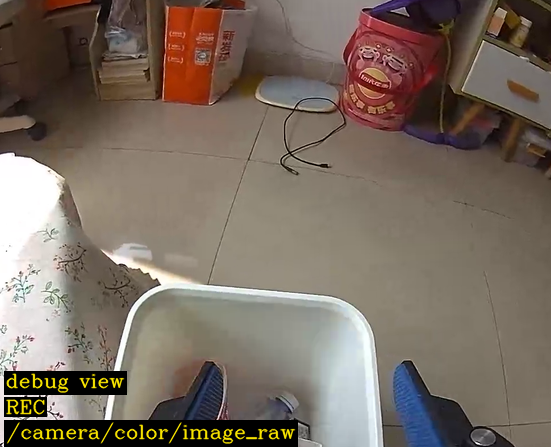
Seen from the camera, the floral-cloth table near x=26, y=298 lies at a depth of 29.5 centimeters.
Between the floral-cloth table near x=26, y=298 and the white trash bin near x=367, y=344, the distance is 34.8 centimeters.
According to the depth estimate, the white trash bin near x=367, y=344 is 29.0 centimeters from the camera.
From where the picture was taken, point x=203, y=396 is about 9.2 centimeters away.
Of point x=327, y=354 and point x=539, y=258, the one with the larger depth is point x=539, y=258.
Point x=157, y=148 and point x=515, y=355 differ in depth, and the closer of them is point x=515, y=355.
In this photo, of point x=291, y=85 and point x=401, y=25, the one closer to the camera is point x=401, y=25.
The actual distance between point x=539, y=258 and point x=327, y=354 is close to 79.3 centimeters.
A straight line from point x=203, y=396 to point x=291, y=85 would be 122.3 centimeters long.
